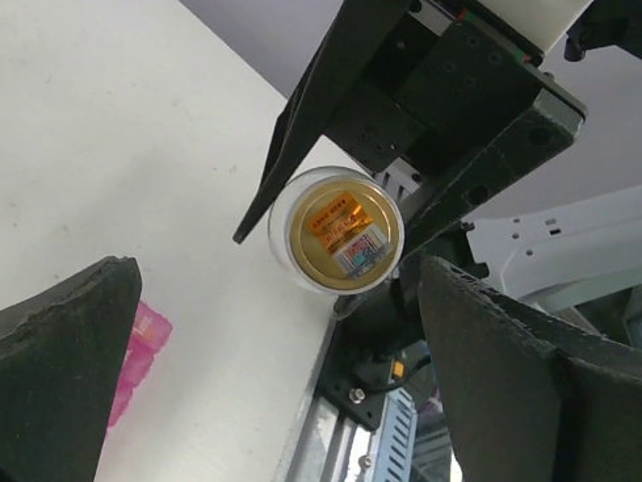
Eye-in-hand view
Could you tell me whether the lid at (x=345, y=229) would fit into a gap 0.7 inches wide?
No

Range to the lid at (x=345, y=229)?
Roughly 17.2 centimeters

